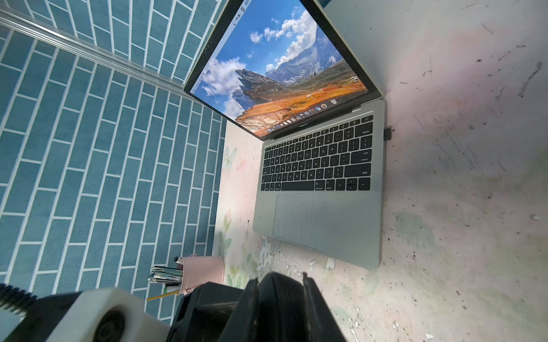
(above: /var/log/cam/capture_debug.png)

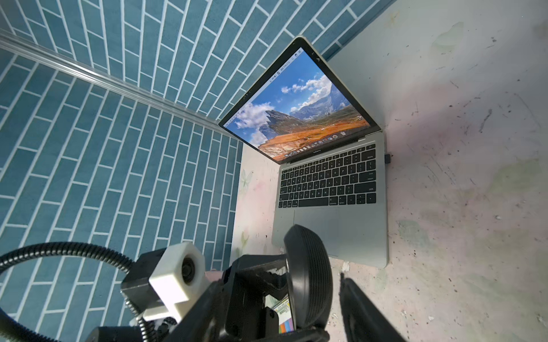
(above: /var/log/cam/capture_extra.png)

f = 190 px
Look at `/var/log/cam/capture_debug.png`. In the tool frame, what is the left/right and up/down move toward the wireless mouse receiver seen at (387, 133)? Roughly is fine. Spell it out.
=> right fifteen centimetres, up two centimetres
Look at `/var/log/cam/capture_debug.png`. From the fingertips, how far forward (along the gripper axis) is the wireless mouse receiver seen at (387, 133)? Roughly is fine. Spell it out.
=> nineteen centimetres
